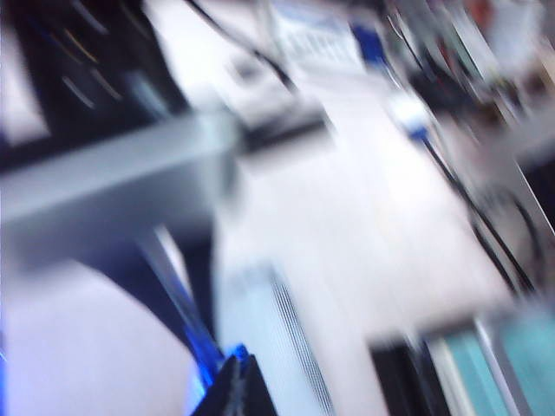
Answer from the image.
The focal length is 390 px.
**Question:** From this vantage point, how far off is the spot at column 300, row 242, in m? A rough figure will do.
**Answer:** 0.45 m.

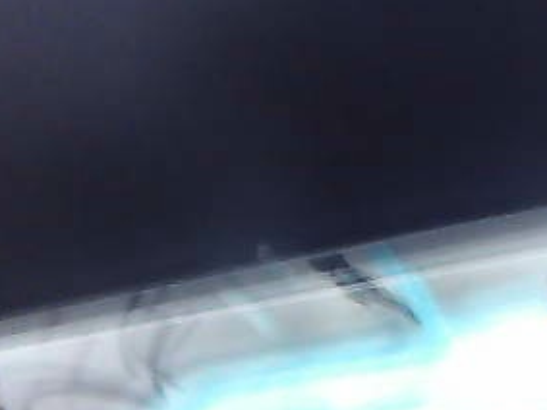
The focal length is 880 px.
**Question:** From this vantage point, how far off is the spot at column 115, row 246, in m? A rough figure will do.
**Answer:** 0.52 m.

